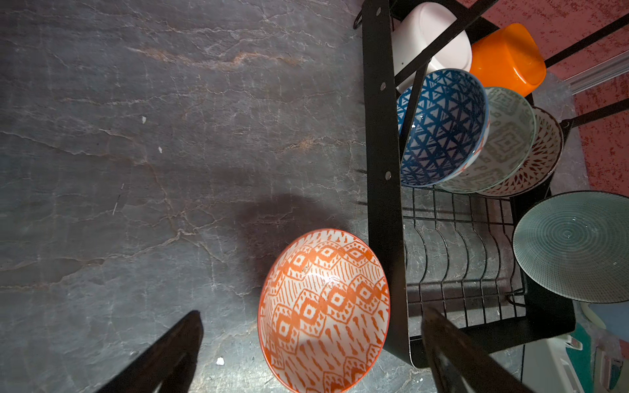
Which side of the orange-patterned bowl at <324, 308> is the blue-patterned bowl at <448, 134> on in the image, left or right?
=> right
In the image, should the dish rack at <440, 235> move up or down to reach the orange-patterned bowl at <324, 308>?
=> down
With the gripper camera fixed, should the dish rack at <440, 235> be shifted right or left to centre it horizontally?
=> left
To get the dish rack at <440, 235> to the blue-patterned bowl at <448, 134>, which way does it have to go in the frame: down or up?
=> up
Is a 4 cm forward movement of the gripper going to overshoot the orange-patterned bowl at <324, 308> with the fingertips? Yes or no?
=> No
